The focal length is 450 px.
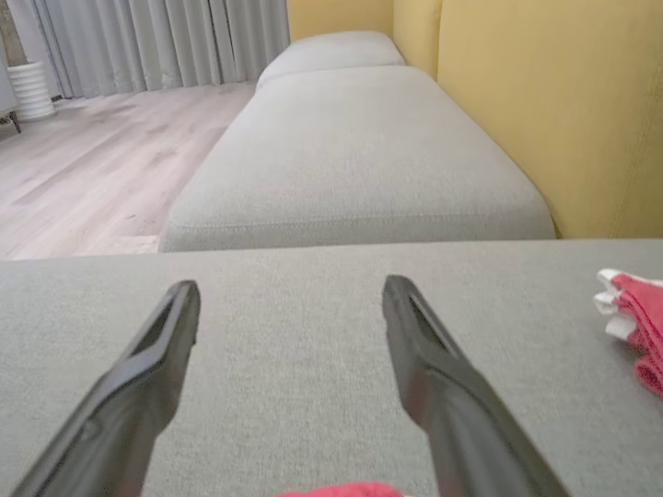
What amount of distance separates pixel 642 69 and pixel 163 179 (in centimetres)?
159.4

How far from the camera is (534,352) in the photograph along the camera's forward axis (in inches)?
12.24

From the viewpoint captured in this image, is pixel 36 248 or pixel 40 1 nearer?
pixel 36 248

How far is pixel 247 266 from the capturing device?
436mm

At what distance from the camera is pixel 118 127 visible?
259.8 centimetres

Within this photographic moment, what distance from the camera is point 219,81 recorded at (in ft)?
11.799

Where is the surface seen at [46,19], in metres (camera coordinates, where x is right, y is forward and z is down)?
(-2.214, 3.327, -1.789)

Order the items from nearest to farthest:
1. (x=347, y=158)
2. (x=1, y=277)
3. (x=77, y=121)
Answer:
(x=1, y=277)
(x=347, y=158)
(x=77, y=121)

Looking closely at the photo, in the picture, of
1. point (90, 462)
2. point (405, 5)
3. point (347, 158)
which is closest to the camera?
point (90, 462)

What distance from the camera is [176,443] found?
255 millimetres

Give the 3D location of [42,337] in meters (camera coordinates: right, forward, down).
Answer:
(-0.236, 0.347, 0.073)

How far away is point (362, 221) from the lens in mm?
614

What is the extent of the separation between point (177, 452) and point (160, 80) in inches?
152.30

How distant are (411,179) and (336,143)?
18.0 cm

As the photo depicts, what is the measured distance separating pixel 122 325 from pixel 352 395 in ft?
0.649

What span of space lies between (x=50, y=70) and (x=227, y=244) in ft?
12.683

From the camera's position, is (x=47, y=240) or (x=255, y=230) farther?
(x=47, y=240)

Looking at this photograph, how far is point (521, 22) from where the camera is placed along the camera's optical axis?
2.639 feet

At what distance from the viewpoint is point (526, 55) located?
78.3 centimetres

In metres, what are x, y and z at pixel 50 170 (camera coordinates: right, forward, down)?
(-1.289, 1.965, -0.358)

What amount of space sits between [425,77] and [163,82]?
2952 mm

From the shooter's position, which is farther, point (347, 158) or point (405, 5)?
point (405, 5)

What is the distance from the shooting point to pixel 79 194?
1.685 meters
